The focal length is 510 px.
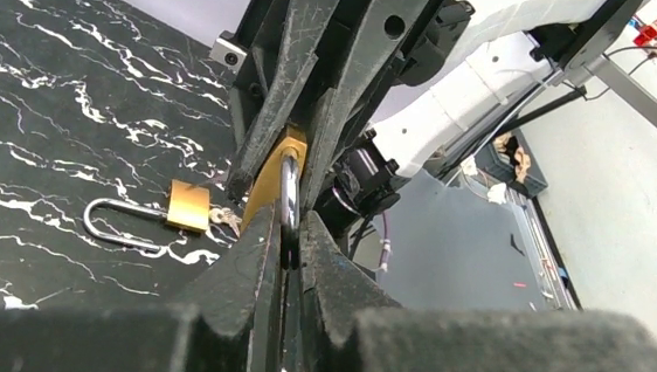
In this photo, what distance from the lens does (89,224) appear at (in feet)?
1.563

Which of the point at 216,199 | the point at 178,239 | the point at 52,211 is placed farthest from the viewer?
the point at 216,199

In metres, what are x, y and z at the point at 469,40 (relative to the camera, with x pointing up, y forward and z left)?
(0.110, 0.381, -0.105)

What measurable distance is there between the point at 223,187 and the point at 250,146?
46.9cm

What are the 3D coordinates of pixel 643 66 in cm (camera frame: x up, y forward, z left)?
(66.6, 285.1, -174.1)

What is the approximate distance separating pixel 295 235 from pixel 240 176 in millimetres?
36

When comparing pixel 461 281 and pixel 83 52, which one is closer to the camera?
pixel 83 52

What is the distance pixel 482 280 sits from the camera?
0.832 m

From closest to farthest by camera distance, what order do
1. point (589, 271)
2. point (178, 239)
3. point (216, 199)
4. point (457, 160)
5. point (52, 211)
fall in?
point (52, 211), point (178, 239), point (216, 199), point (457, 160), point (589, 271)

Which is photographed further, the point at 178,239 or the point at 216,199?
the point at 216,199

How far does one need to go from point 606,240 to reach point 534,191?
0.457 m

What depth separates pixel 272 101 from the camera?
0.533 ft

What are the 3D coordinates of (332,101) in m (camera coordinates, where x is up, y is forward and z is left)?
(0.029, 0.170, -0.001)

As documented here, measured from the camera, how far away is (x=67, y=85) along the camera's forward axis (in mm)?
563

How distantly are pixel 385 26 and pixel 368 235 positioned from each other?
21.92 inches

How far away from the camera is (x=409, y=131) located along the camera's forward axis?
1.896 ft

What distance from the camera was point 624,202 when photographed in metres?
2.554

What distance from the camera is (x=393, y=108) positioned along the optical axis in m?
0.906

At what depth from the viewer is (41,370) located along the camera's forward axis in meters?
0.031

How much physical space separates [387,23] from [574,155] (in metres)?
3.048

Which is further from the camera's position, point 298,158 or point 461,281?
point 461,281

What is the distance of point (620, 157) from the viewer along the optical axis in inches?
105.29

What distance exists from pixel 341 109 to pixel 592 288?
2.724 metres
